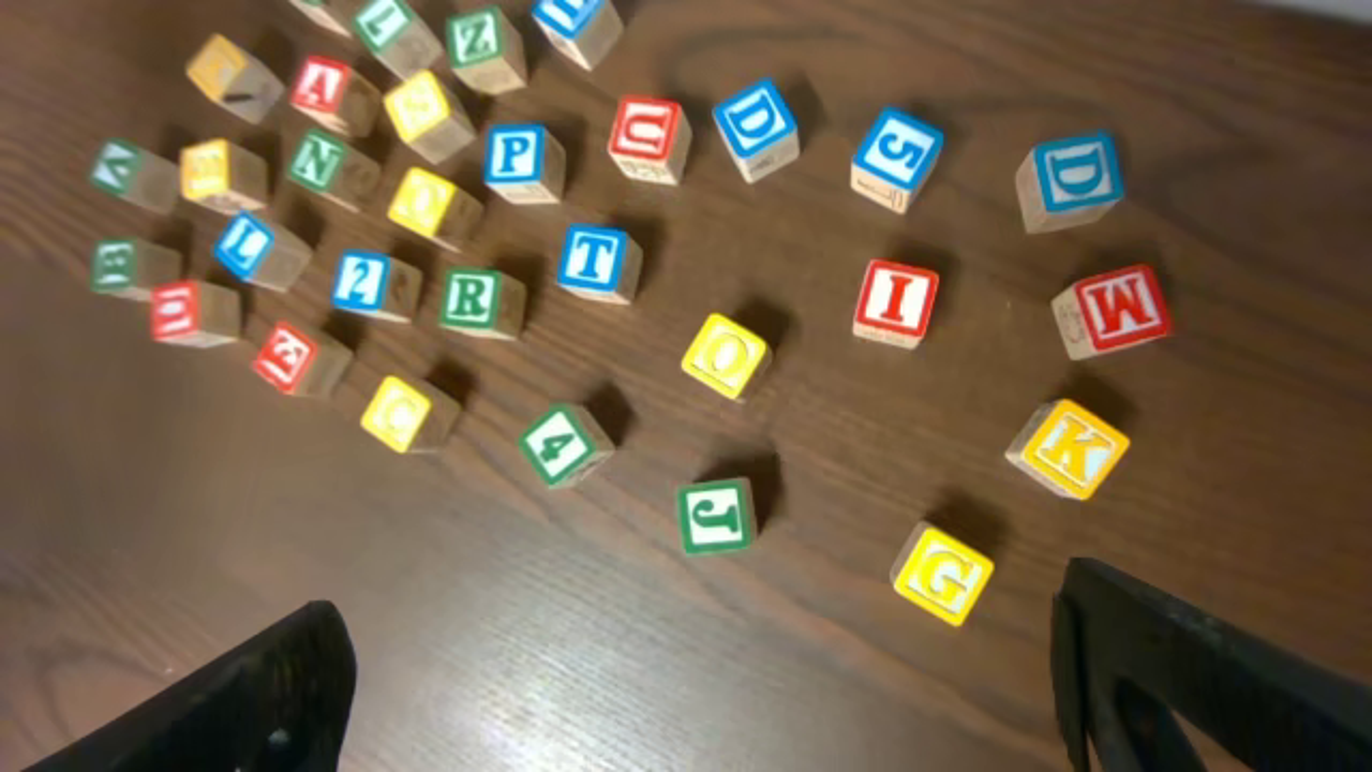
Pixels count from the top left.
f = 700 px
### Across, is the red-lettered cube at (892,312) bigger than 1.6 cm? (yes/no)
yes

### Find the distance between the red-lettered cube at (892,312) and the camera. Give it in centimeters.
roughly 29.8 cm

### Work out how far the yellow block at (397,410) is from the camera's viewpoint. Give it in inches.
roughly 13.7 in

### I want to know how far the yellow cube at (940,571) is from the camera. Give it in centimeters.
roughly 28.5 cm

